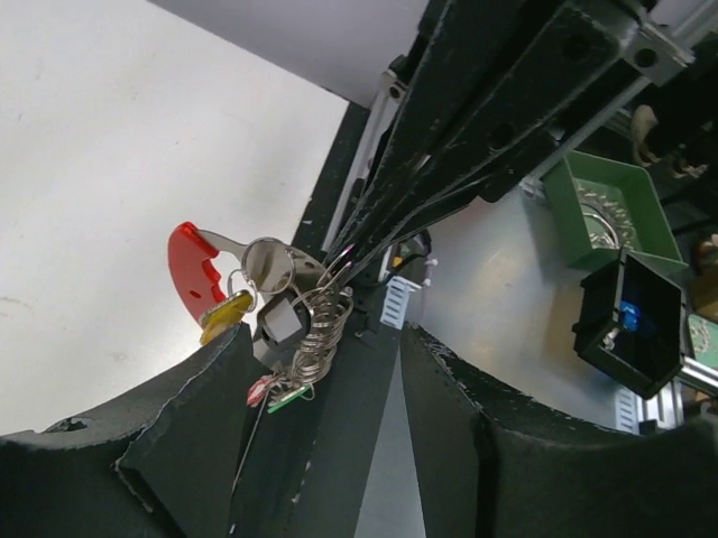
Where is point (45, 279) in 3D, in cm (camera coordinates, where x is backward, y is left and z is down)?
(-47.1, 31.6, 1.1)

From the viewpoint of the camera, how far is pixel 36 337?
0.44 meters

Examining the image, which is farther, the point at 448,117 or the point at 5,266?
the point at 5,266

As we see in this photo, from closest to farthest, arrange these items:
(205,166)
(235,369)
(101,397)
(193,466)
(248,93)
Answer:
(193,466) → (235,369) → (101,397) → (205,166) → (248,93)

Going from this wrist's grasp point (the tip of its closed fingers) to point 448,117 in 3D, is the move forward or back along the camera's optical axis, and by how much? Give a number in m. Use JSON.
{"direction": "forward", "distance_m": 0.021}

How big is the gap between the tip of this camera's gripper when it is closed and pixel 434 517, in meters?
0.06

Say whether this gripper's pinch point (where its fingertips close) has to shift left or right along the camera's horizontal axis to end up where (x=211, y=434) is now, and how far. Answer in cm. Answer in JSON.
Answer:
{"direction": "left", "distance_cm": 2.1}

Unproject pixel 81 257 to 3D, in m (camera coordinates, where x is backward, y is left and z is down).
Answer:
(-0.495, 0.293, -0.012)

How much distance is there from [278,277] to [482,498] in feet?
0.44

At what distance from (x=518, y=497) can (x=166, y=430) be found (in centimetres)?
5.0

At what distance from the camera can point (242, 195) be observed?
60.8 cm

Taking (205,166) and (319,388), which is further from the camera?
(205,166)

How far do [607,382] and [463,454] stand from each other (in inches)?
28.46

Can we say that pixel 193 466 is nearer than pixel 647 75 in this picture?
Yes

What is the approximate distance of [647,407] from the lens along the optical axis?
71.5 centimetres

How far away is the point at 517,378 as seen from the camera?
648 mm

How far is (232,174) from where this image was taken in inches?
24.29

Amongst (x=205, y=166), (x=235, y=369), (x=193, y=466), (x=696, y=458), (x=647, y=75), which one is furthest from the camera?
(x=205, y=166)

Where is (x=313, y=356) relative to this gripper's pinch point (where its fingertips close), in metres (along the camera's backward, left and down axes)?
(-0.074, 0.012, 0.021)

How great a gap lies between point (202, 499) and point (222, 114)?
63.9 centimetres

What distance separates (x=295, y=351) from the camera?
0.711 ft

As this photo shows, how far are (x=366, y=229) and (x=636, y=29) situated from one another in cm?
10.4

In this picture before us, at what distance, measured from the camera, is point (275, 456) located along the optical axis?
48.1 cm

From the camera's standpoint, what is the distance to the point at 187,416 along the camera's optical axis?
0.275 ft

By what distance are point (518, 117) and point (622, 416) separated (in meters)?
0.66

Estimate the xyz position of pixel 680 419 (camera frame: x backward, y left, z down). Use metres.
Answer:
(-0.729, -0.469, 0.221)

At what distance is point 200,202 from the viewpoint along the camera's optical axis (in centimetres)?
58.0
